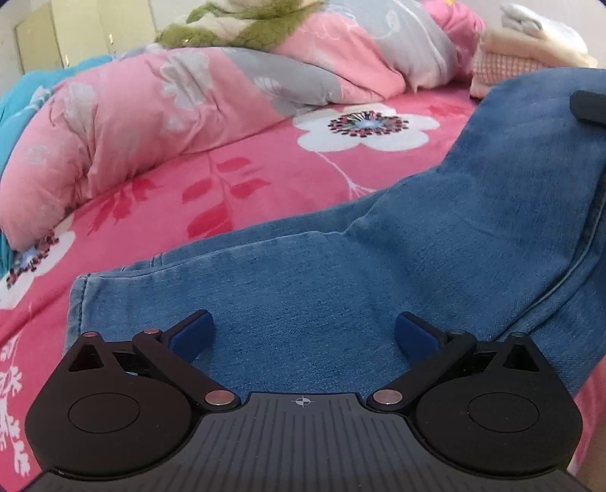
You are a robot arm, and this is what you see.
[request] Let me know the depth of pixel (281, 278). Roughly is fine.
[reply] 17 centimetres
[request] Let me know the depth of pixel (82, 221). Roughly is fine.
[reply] 35 centimetres
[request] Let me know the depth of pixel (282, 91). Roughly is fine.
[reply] 42 centimetres
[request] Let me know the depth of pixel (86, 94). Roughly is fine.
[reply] 30 centimetres
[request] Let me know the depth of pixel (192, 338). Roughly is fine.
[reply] 11 centimetres
